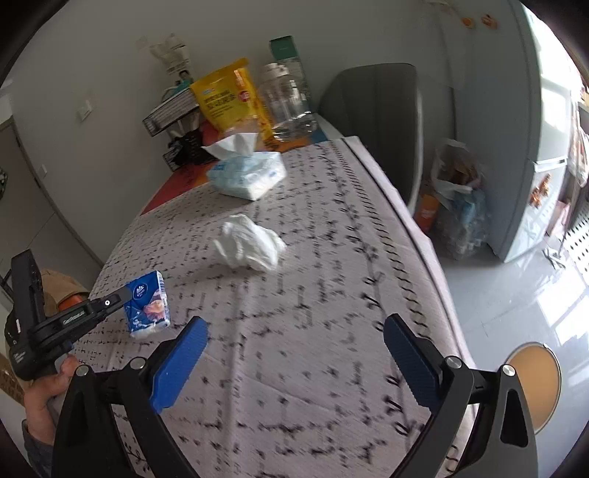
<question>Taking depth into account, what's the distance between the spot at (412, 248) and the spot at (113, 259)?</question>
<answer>~65.8 centimeters</answer>
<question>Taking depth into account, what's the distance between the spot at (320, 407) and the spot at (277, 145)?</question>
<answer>~60.2 centimeters</answer>
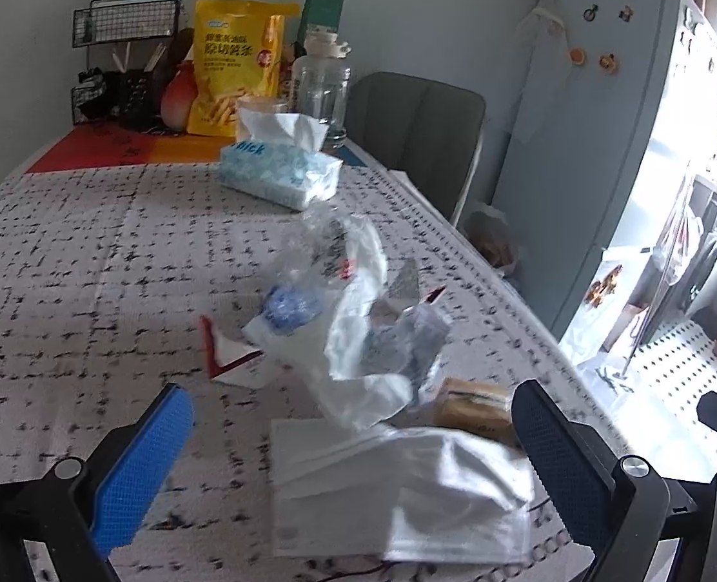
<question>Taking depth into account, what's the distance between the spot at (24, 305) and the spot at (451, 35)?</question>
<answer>~128.6 centimeters</answer>
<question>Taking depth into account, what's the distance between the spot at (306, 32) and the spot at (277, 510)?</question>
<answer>~104.5 centimeters</answer>
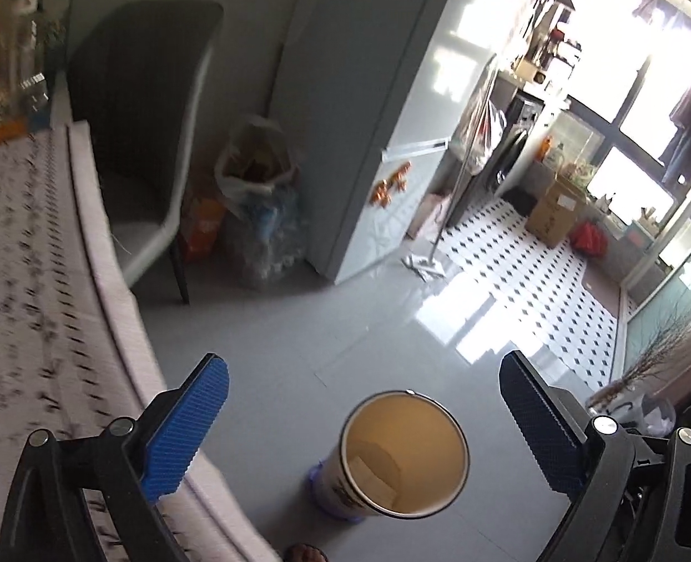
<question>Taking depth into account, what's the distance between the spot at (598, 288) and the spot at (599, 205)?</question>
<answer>~74.4 centimeters</answer>
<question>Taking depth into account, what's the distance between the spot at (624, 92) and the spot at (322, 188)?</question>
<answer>~267.5 centimeters</answer>
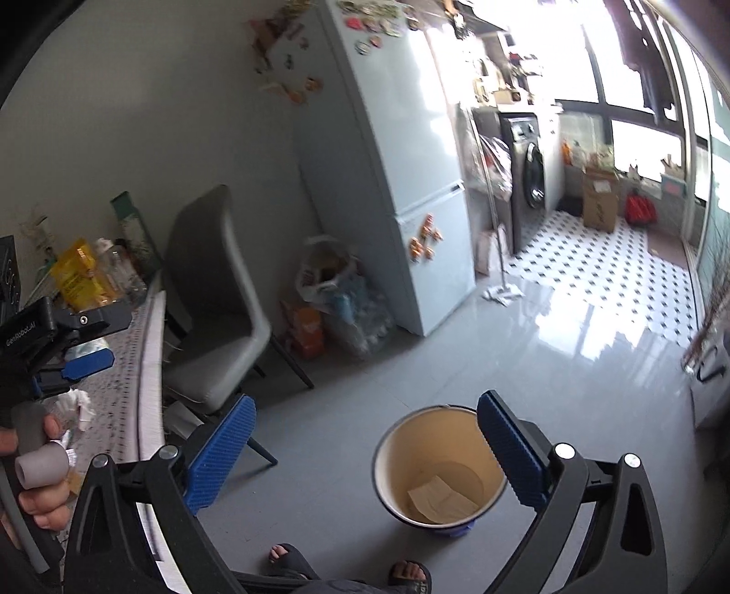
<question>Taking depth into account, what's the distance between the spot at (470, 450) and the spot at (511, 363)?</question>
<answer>~59.2 centimeters</answer>
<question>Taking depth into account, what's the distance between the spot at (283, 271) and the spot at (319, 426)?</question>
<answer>~73.6 centimeters</answer>
